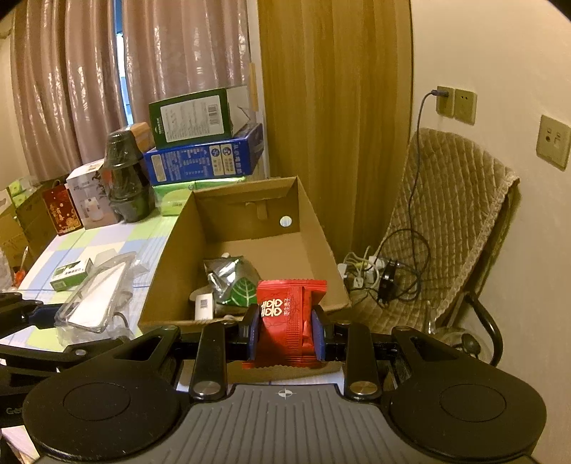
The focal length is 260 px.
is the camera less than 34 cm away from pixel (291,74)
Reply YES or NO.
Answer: NO
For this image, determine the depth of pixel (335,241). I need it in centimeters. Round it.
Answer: 103 cm
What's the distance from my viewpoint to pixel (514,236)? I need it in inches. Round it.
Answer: 17 in
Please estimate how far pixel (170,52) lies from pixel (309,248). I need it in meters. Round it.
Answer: 1.50 m
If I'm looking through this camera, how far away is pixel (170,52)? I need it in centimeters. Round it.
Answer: 115 cm
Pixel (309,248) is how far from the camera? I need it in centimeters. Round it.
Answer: 48 cm
